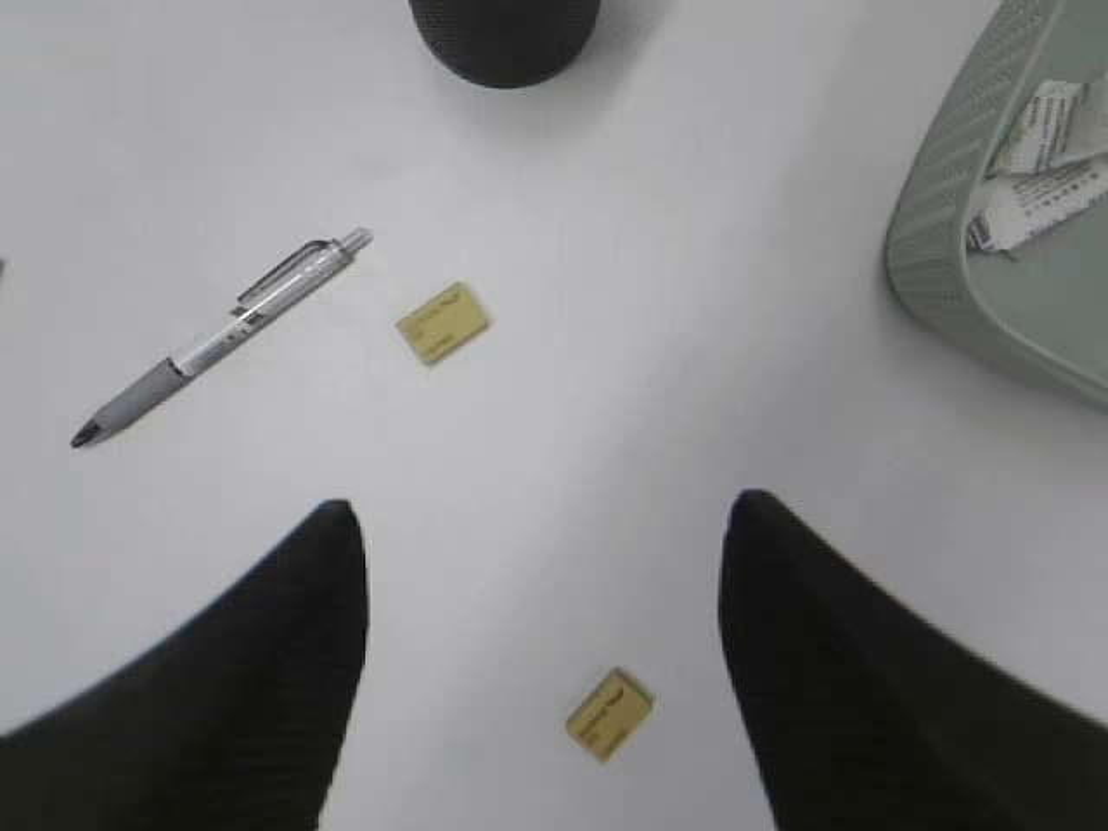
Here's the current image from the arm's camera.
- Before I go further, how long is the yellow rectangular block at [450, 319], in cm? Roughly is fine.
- about 3 cm
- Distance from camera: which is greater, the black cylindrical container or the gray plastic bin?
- the gray plastic bin
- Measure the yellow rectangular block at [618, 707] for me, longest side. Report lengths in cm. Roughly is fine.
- about 3 cm
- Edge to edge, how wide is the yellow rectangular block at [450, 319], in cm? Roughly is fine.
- about 2 cm
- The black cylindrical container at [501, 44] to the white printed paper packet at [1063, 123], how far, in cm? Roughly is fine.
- about 24 cm
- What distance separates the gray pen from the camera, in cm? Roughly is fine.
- about 35 cm
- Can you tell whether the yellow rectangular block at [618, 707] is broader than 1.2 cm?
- yes
